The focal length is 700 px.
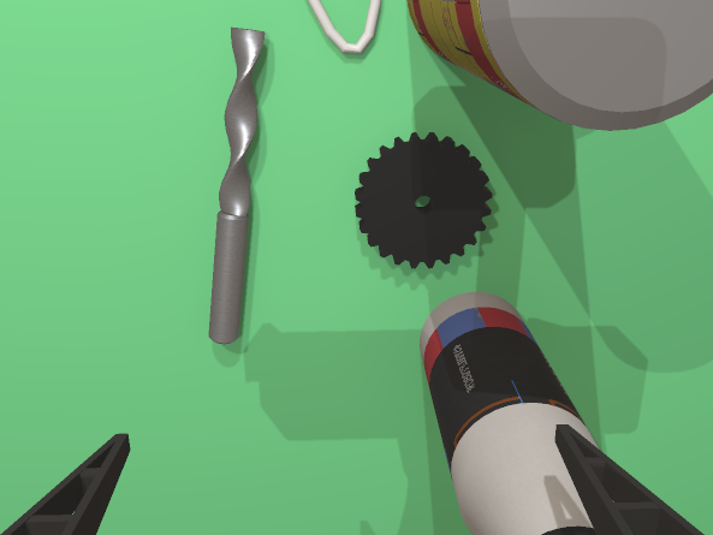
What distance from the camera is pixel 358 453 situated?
30.9 cm

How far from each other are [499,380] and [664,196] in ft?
0.362

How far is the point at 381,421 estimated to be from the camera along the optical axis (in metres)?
0.304

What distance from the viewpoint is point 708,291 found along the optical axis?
0.286m

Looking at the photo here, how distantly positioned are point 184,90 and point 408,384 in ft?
0.487

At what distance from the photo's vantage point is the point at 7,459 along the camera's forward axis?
30.5cm

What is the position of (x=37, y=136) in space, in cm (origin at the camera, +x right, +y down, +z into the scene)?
(-11.7, -4.8, 25.5)

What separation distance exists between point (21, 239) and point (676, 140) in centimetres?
25.2

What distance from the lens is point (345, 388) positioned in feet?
0.975

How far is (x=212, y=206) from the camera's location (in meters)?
0.266

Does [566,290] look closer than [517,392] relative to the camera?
No

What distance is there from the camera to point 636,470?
317 mm

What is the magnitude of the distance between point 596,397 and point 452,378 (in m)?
0.100

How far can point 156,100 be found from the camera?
252mm

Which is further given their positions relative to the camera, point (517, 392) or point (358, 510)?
point (358, 510)

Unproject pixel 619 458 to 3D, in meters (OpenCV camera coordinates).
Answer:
(0.118, 0.086, 0.315)

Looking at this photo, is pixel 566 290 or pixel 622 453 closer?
pixel 566 290
